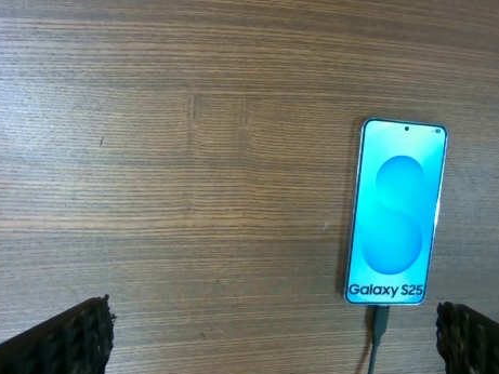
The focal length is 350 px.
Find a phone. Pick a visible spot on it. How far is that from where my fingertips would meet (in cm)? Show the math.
Where the fingertips would meet: at (278, 320), depth ≈ 9.5 cm
Phone: at (403, 146), depth ≈ 26.6 cm
Ahead = object depth - fingertip depth = 26.6 - 9.5 = 17.1 cm
Right of the fingertips ≈ 9.3 cm
Down from the fingertips ≈ -7.1 cm
Total distance = sqrt(ahead^2 + right^2 + down^2) = sqrt(17.1^2 + 9.3^2 + (-7.1)^2) = 20.7 cm
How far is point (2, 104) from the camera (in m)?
0.222
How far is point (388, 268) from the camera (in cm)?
27.8
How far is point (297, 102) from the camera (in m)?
0.256
